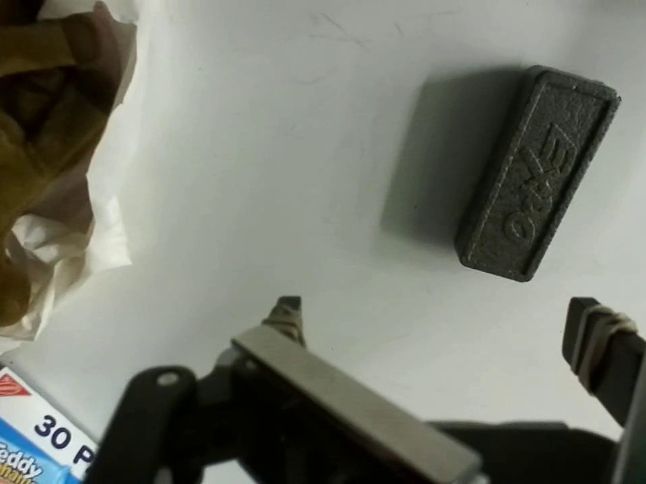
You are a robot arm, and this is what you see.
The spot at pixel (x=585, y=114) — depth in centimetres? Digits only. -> 27.4
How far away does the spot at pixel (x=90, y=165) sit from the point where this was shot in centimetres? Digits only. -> 32.2
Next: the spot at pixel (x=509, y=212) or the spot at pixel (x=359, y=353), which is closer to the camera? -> spot at pixel (x=509, y=212)
